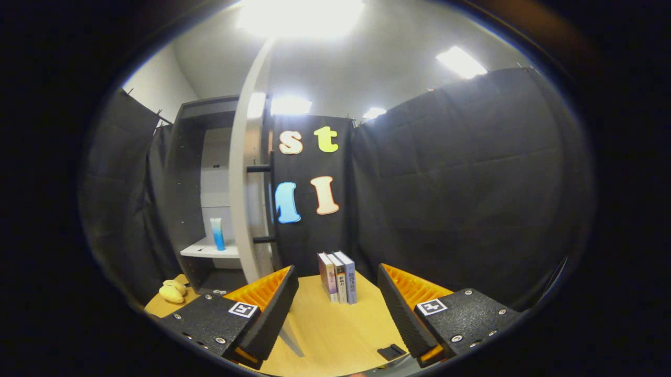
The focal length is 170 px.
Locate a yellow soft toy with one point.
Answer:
[173,290]

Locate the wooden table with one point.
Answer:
(335,330)

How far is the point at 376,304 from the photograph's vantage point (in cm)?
59.0

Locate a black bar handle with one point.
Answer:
[271, 204]

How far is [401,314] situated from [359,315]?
25.68 inches

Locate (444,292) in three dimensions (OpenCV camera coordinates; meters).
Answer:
(0.066, 0.071, 0.077)

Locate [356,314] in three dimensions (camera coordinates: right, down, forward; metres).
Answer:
(0.068, 0.553, 0.532)

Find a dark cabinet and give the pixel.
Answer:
[186,173]

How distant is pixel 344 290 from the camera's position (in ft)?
2.02

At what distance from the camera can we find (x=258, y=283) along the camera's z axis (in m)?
0.10

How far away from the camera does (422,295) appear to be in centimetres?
8.3

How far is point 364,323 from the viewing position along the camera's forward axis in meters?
0.47

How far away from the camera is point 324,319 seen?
0.50 m

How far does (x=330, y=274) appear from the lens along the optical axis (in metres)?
0.61

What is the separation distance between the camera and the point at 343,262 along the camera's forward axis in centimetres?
62.5
